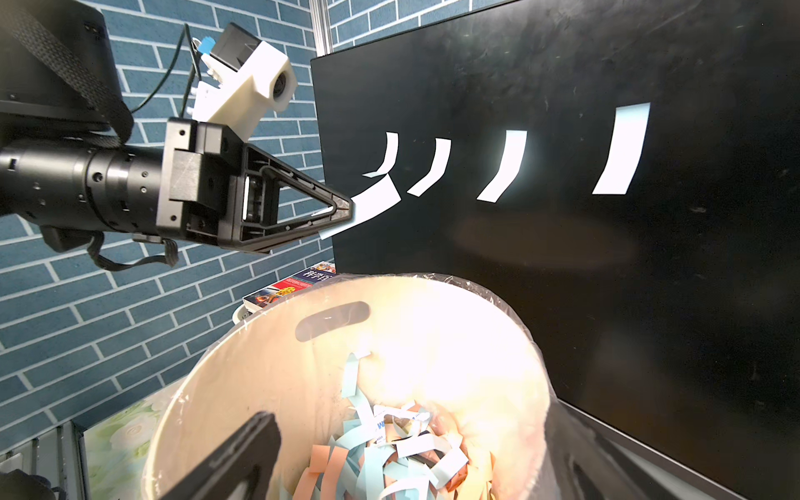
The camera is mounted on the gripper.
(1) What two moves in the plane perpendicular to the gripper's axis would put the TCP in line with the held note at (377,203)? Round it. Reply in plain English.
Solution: The gripper should go 2 centimeters to the left and 3 centimeters up.
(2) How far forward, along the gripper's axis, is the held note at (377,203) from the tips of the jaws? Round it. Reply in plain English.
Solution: 15 centimeters along the approach axis.
